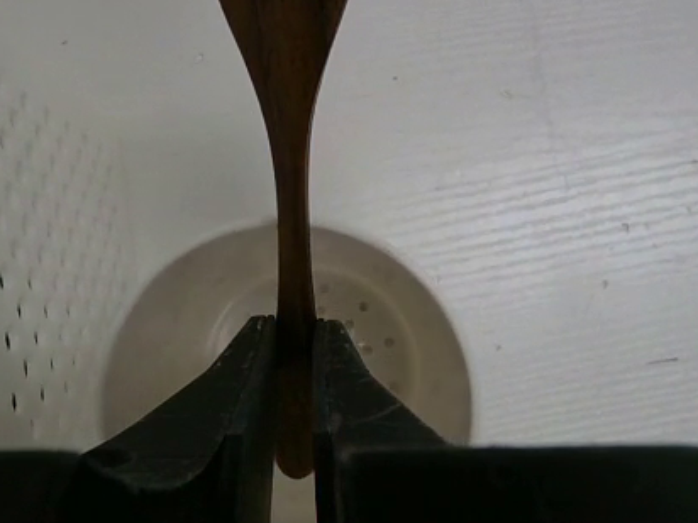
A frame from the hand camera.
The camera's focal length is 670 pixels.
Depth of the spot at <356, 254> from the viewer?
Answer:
I'd say 0.214 m.
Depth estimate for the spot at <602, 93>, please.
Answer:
0.219 m from the camera.
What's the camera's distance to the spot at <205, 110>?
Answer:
That's 0.219 m.
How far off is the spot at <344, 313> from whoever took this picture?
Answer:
Estimated at 0.209 m.
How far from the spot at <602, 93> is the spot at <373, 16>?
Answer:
Best guess: 0.079 m.
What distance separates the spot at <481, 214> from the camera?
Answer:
About 0.216 m.
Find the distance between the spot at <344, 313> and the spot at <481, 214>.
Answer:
Roughly 0.055 m in a straight line.
